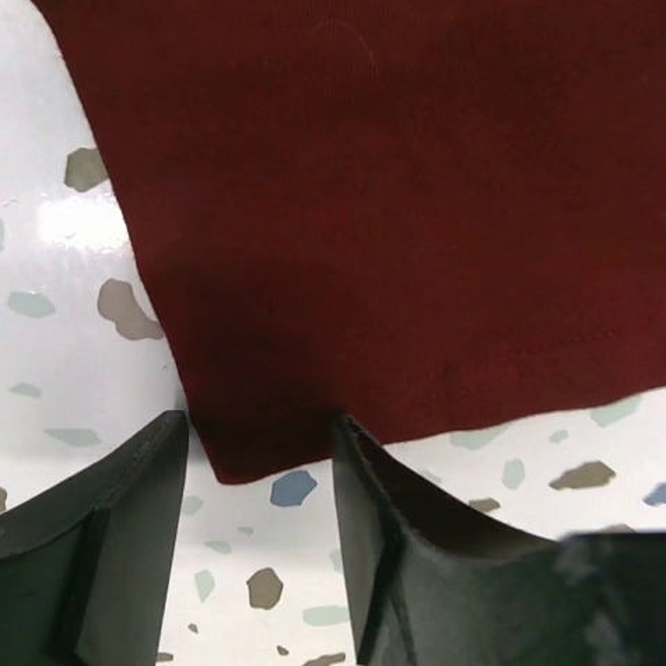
Query: How far should the end effector advance along its axis to be level with the cloth at [426, 214] (cm)?
Result: 2.2cm.
Query: quick check: the cloth at [426, 214] left or right of the tool tip
Result: Right.
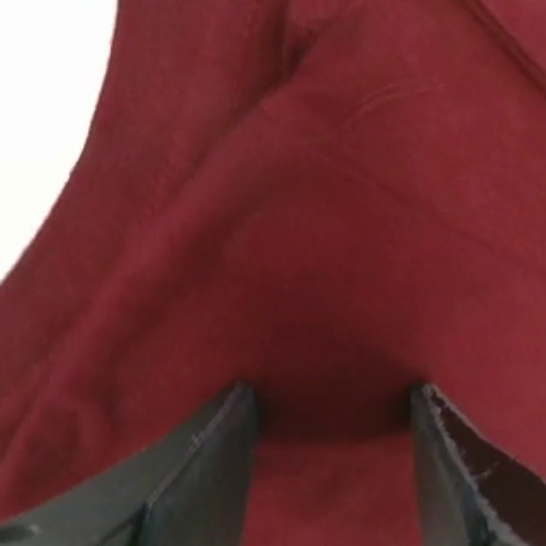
Query: How far should the end effector advance along its axis to be level with the cloth at [543, 148] (cm)?
Result: 2.6cm.
Query: quick check: the cloth at [543, 148] left or right of the tool tip
Result: Right.
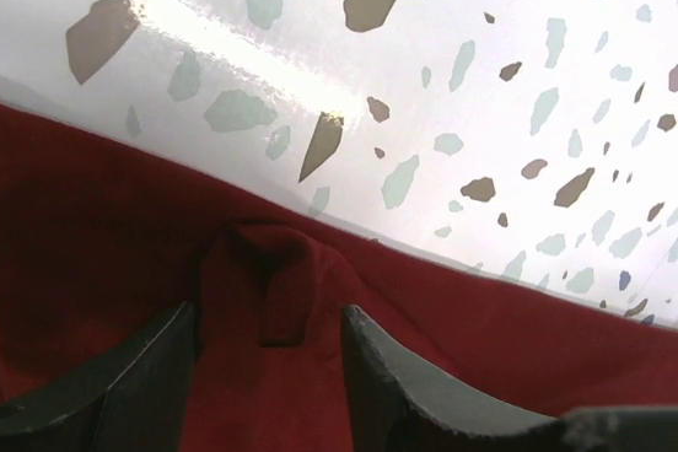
Query: How far should the end effector advance along its axis to be level with the cloth at [46, 236] (cm)?
Result: 0.9cm.
Query: quick check: the cloth at [46, 236] left or right of the tool tip
Result: Left.
